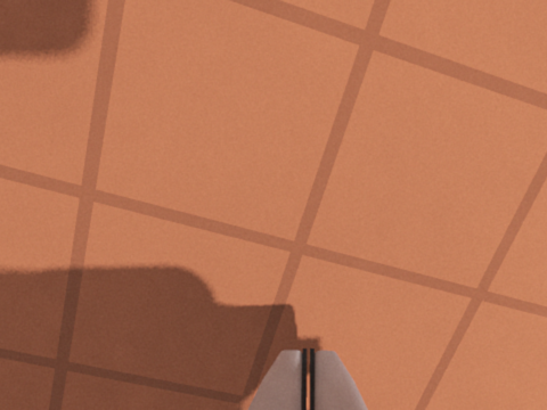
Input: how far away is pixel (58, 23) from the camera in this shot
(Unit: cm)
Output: 9.1
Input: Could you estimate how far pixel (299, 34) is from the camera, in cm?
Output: 9.0
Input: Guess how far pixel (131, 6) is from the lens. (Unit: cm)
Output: 8.9
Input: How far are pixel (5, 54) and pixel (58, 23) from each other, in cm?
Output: 1.3
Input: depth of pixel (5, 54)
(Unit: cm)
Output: 9.3
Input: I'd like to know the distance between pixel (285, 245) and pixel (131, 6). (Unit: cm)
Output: 6.2
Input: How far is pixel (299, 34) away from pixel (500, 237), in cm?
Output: 7.0
